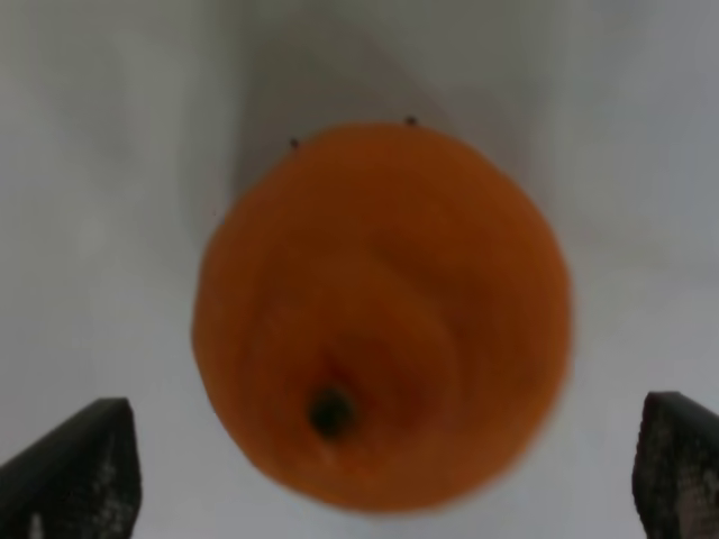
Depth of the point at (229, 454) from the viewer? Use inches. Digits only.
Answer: 8.3
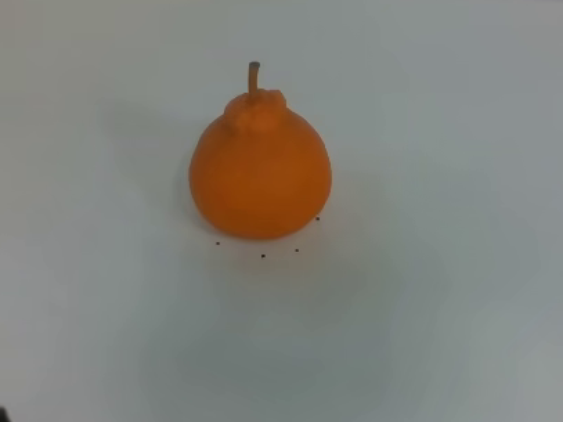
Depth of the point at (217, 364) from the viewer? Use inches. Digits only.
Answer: 17.5
